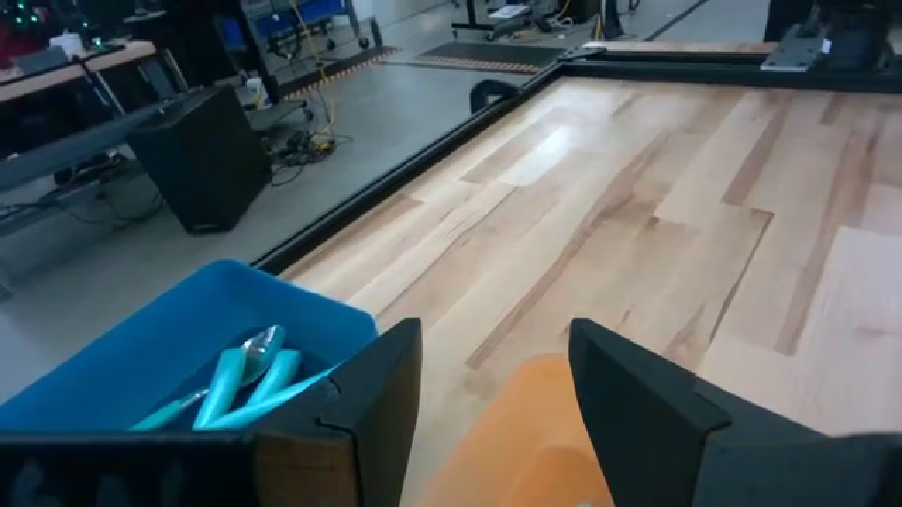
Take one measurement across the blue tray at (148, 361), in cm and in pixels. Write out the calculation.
Real size: about 19.3 cm
Edge pixels: (30, 386), (328, 299)
Size in pixels = sqrt((328 - 30)^2 + (386 - 299)^2) = 310 px
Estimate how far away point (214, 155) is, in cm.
218.1
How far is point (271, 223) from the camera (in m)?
2.253
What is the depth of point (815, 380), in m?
0.262
